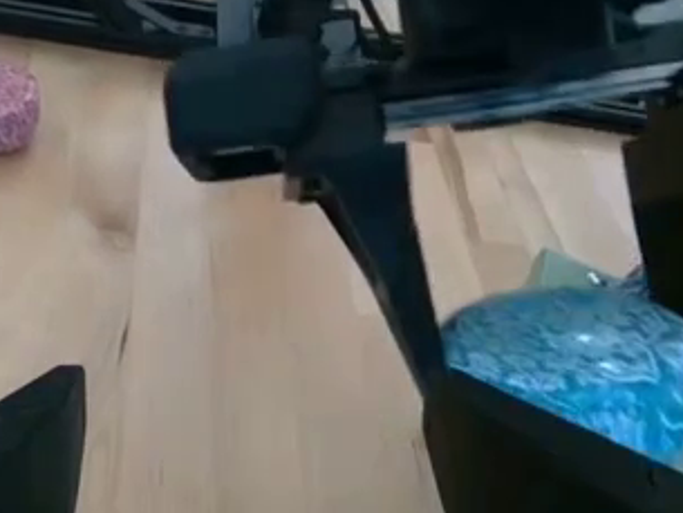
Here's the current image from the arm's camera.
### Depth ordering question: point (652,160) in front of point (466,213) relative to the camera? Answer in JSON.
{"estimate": true}

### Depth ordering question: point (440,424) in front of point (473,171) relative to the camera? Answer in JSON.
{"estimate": true}

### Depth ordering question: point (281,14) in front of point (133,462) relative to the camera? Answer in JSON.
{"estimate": false}

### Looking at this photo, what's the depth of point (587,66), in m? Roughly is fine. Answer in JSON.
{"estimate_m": 0.20}

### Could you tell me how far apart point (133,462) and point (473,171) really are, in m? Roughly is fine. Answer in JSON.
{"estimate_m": 0.37}

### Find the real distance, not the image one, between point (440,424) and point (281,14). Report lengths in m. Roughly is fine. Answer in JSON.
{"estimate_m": 0.53}

